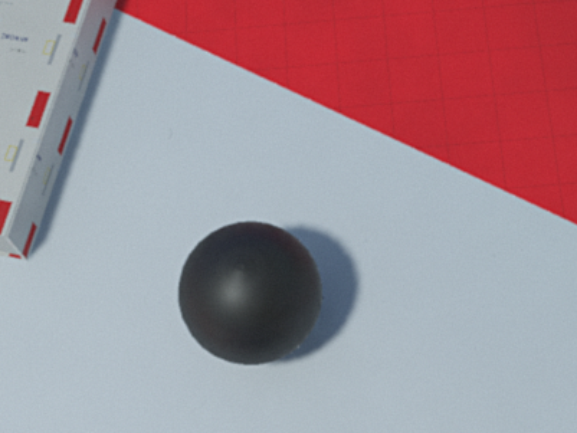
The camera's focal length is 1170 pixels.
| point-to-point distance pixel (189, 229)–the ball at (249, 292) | 10 cm |
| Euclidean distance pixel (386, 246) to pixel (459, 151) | 6 cm |
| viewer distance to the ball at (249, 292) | 50 cm |
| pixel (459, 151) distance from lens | 59 cm |
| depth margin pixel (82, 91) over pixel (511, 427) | 9 cm |
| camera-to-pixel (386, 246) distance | 58 cm |
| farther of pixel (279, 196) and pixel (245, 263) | pixel (279, 196) |
